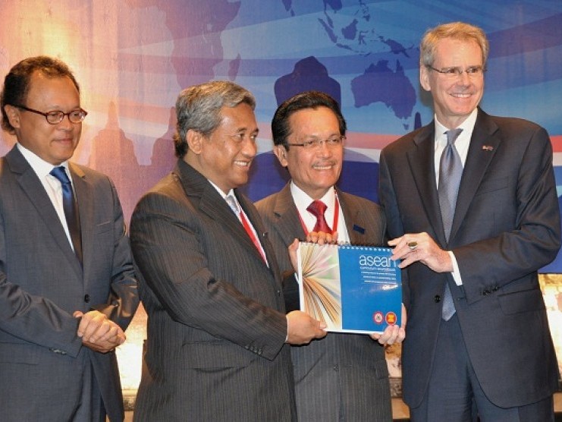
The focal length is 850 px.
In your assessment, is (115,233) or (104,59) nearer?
(115,233)

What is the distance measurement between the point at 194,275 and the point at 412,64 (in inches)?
121

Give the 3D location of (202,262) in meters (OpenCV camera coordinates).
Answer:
(-0.25, 0.17, 2.76)

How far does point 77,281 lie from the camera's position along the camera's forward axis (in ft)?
10.1

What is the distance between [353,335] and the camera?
10.6 feet

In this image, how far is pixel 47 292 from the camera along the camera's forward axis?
9.99ft

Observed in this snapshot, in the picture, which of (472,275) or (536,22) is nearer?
(472,275)

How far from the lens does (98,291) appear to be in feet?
10.4

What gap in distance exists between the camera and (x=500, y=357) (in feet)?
10.4

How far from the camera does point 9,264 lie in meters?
3.02

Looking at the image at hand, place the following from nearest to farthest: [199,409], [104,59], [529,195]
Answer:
1. [199,409]
2. [529,195]
3. [104,59]

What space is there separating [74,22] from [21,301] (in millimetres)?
2555

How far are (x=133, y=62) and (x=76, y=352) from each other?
8.27 ft

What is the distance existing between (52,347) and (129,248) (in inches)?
22.0

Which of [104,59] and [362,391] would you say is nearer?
[362,391]

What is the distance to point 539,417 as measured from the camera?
10.5ft

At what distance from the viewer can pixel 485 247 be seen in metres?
3.15

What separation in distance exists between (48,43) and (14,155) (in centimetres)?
200

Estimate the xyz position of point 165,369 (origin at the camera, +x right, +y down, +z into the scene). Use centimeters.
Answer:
(-37, 51, 276)

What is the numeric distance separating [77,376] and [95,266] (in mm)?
409

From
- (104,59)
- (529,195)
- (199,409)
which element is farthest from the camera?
(104,59)

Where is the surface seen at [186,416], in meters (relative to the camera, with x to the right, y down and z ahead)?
(-0.30, 0.65, 2.70)

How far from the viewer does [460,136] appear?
3.40 m
